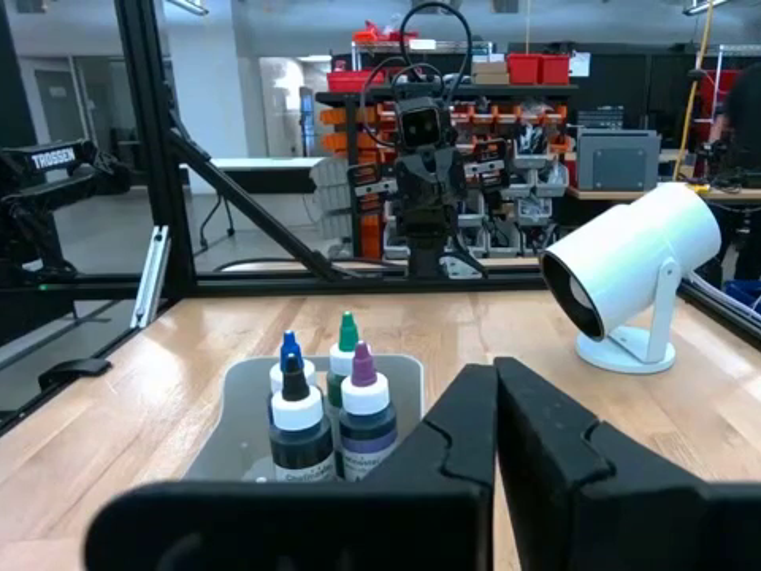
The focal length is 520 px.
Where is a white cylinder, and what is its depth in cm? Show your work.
Pixel: (650, 230)
Endpoints: (559, 303), (705, 204)
Apparent size = sqrt((705 - 559)**2 + (303 - 204)**2) = 176 px
Real size ~ 17.0 cm
Depth = focal length * real size / apparent size = 520 * 17.0 / 176 = 50.2 cm
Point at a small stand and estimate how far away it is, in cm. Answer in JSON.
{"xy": [636, 351], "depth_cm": 52.9}
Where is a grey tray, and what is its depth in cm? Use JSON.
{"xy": [235, 457], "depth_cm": 38.8}
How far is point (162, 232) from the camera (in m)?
0.70
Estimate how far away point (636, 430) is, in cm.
42.0
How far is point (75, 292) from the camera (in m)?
0.75
